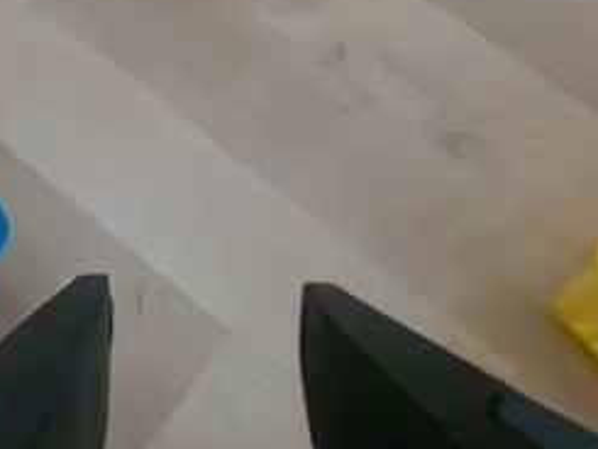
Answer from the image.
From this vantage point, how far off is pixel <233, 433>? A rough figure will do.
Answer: 24 centimetres.
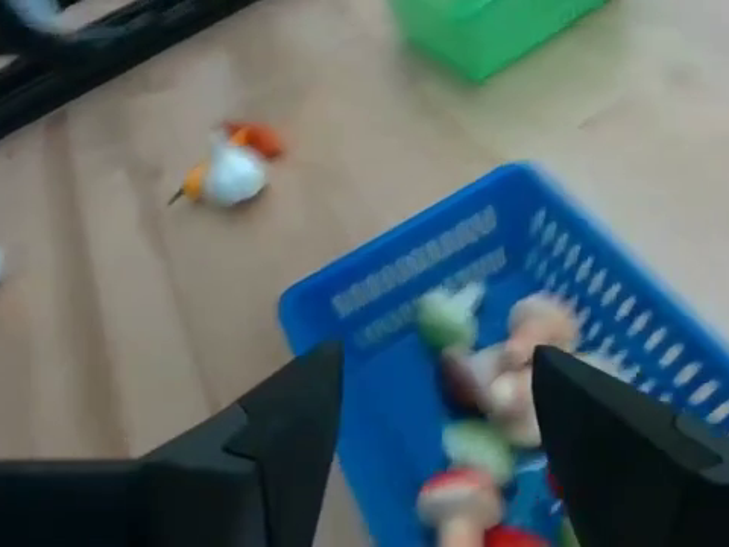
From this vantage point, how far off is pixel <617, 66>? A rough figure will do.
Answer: 28 centimetres.
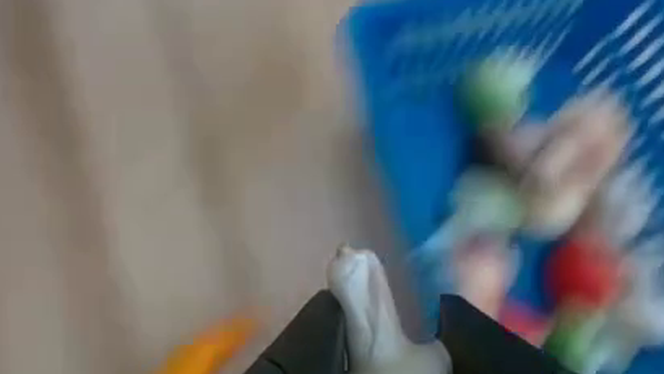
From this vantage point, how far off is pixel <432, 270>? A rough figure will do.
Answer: 15 centimetres.
